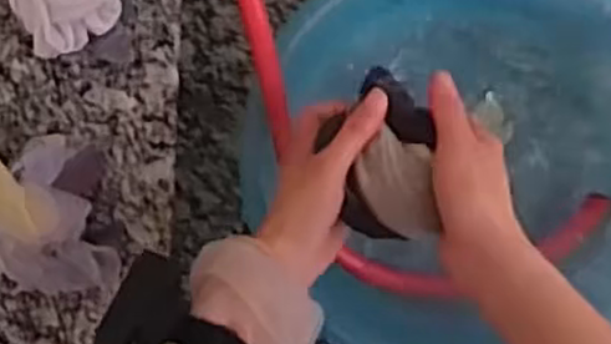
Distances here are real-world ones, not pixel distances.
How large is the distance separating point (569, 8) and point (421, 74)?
0.449 feet

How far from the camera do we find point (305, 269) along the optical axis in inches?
23.15

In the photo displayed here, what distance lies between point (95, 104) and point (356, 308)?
0.327 meters

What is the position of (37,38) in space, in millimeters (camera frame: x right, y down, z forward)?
(-194, -97, 639)

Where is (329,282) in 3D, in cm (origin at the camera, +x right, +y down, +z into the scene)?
(2.1, 10.2, 86.4)

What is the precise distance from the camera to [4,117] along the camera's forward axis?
2.238 ft

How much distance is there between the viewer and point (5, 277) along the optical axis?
2.213 ft

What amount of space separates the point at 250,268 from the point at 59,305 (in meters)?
0.192

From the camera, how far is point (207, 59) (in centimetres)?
85.5

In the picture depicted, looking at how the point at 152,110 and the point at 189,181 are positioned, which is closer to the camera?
the point at 152,110

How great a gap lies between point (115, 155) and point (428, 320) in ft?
1.152

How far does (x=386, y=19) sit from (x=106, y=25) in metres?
0.259

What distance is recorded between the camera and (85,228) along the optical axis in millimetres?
657

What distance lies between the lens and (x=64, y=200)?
0.646 meters

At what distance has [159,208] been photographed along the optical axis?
26.91 inches

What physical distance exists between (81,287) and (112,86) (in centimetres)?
15.4

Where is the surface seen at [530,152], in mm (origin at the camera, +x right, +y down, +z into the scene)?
(212, -19, 891)

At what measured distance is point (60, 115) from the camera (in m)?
0.684

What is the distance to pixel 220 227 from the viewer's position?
85.0 cm
